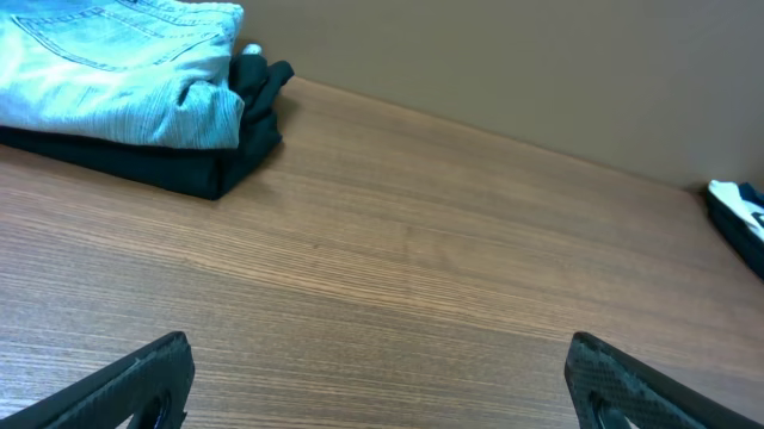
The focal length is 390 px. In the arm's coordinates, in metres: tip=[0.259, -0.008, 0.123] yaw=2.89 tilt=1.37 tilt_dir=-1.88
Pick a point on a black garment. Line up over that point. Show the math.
Black garment: pixel (199, 173)
Going straight down, the gripper lands: below the picture
Error right in the picture ≈ -0.116 m
Error up in the picture ≈ 0.202 m
Picture right, in the arm's axes = (cos(yaw), sin(yaw)) = (cos(2.89), sin(2.89)) = (-0.969, 0.249)
Picture up, in the arm's axes = (-sin(yaw), cos(yaw)) = (-0.249, -0.969)
Move = error right × picture right + error up × picture up = -0.116 × (-0.969, 0.249) + 0.202 × (-0.249, -0.969) = (0.062, -0.225) m
Target = tip + move = (0.259, -0.008) + (0.062, -0.225) = (0.321, -0.233) m
Distance to move = √(0.062² + (-0.225)²) = 0.233 m
Lined up to begin with (within 0.02 m)? 0.233 ≥ 0.02, so no
